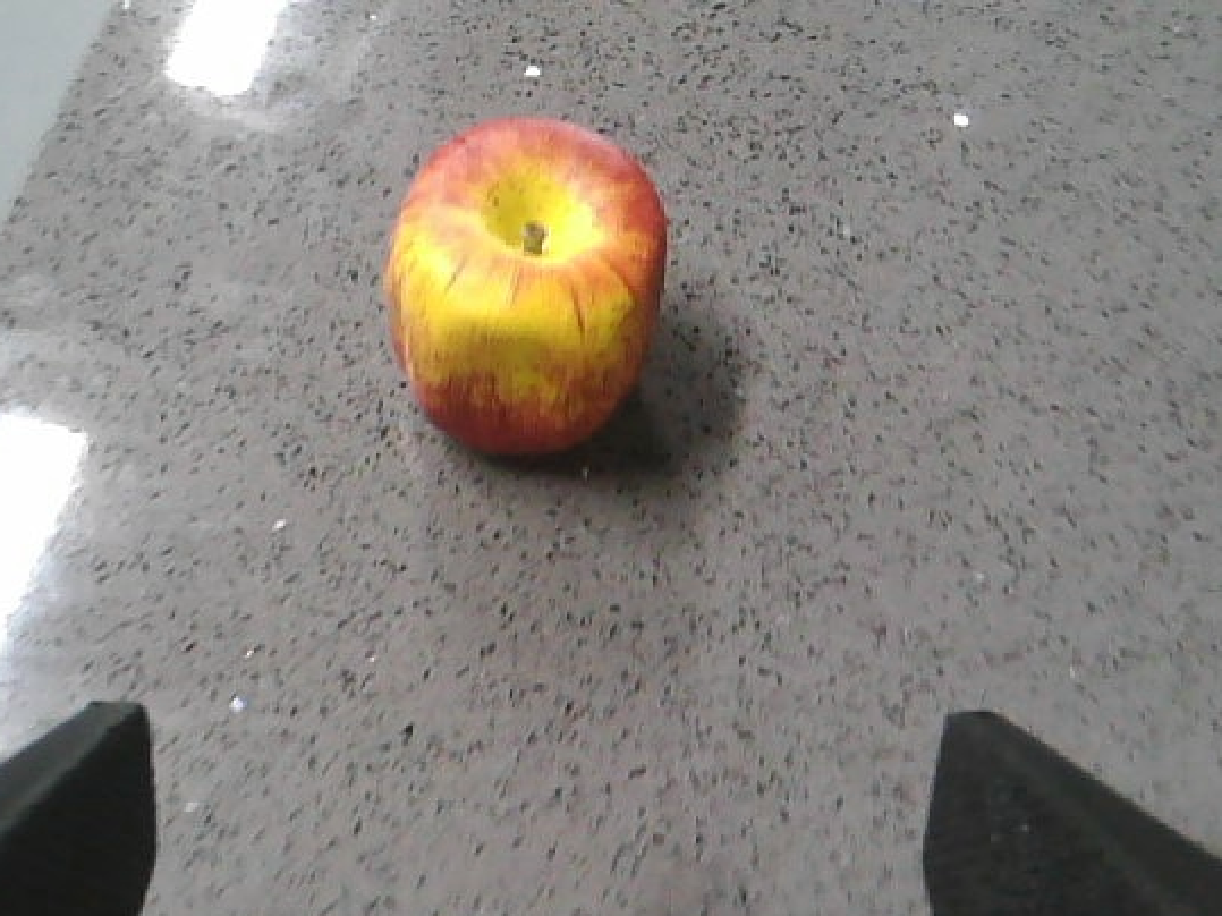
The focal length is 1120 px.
The estimated width of the apple is 2.5 inches.
